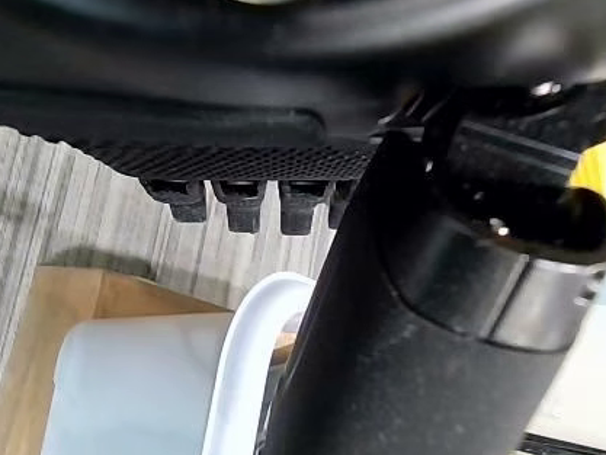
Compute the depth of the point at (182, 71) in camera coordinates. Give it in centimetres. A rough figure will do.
6 centimetres.
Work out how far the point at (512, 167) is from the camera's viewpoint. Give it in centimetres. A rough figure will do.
7 centimetres.
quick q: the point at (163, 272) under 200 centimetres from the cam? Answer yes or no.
Yes.
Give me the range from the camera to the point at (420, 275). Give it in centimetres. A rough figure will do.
7 centimetres.
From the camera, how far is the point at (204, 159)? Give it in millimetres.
102 millimetres.
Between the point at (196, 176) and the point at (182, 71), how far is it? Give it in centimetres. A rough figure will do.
6 centimetres.
